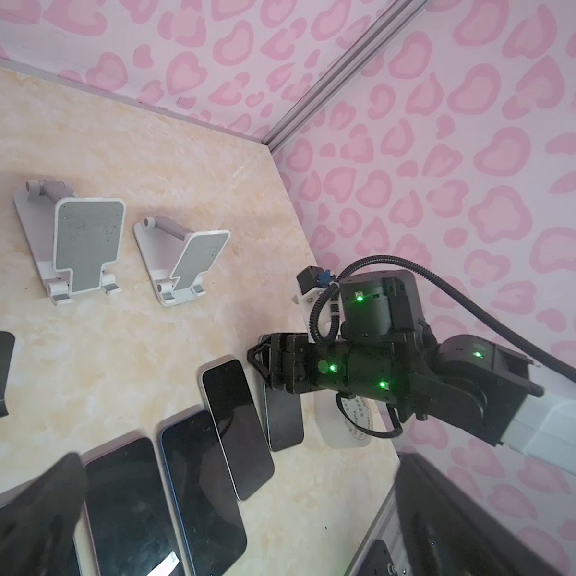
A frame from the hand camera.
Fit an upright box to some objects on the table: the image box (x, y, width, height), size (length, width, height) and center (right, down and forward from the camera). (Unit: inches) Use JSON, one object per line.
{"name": "white phone stand", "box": [14, 180, 112, 125], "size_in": [4.9, 2.3, 3.6], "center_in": [-8.2, -2.2, 11.4]}
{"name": "white phone stand", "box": [134, 216, 96, 91], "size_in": [4.3, 2.5, 3.7], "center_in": [-5.0, -1.9, 15.1]}

